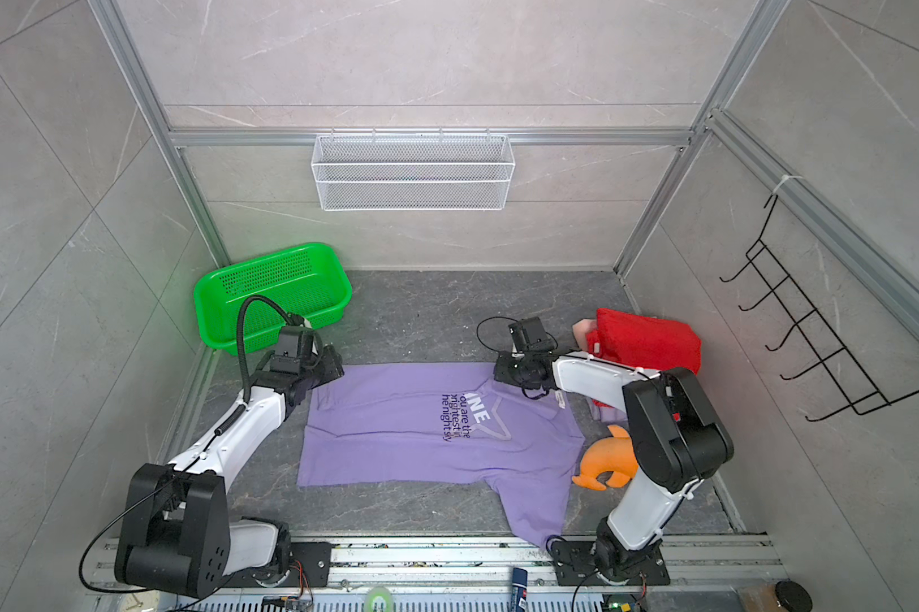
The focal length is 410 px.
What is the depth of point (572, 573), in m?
0.74
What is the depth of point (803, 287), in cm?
70.5
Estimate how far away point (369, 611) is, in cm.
70.4
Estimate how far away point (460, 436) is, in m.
0.90
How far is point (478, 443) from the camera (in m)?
0.90
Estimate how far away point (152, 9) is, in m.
0.76
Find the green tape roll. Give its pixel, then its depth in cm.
(377, 591), 73.0 cm
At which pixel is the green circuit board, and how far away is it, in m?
(618, 607), 0.722 m
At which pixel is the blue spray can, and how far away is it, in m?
(520, 577), 0.731 m
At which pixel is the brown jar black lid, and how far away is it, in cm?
(782, 596), 63.8 cm
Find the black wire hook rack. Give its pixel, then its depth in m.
(862, 396), 0.598 m
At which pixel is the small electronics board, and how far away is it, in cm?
(271, 606), 73.6 cm
